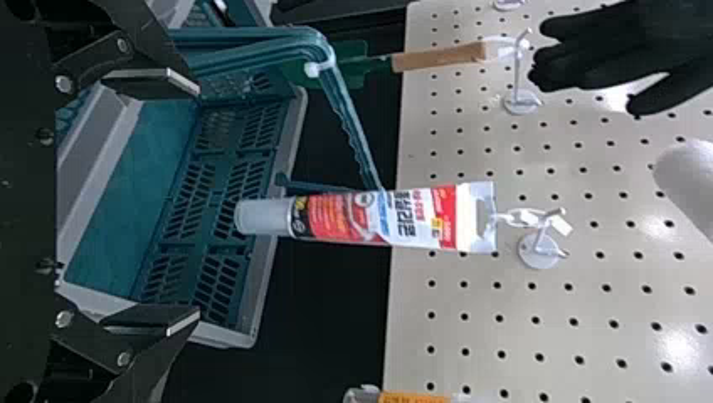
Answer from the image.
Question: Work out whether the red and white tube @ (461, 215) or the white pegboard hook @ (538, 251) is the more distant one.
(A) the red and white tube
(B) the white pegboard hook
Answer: (B)

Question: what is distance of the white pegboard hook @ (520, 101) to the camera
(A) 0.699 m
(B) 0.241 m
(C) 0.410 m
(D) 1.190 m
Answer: (C)

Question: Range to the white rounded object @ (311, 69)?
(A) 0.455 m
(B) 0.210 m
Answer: (B)

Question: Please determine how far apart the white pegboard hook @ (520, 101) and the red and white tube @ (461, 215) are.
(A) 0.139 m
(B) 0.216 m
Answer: (B)

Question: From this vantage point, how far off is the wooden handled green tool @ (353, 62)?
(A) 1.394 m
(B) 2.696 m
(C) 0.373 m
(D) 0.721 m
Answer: (C)

